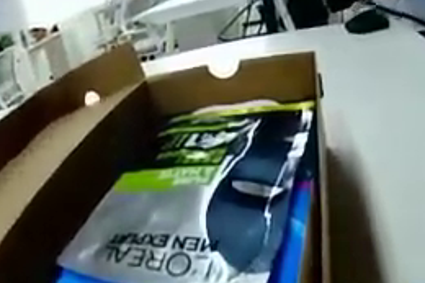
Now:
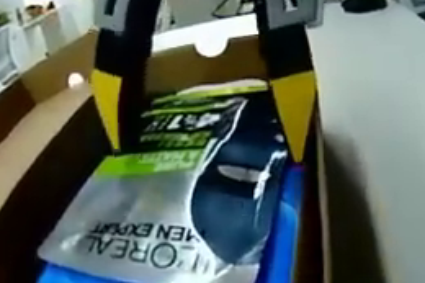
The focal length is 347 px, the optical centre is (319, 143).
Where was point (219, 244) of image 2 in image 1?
[232, 254]
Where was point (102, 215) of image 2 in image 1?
[120, 226]
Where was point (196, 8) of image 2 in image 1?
[201, 32]
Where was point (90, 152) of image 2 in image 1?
[108, 168]
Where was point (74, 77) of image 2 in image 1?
[90, 96]
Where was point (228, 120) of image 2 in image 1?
[243, 138]
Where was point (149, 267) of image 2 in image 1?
[164, 275]
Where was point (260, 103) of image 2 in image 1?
[273, 122]
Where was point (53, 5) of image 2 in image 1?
[56, 28]
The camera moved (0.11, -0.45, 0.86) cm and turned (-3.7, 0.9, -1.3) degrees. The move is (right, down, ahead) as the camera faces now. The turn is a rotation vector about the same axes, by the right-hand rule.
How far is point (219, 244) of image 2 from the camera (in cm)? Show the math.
Match in image 1: (232, 254)
Lens distortion: too large to triangulate
Depth ~ 13.0 cm
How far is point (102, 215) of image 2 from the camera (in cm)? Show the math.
Match in image 1: (120, 226)
Lens distortion: too large to triangulate
Depth ~ 14.7 cm
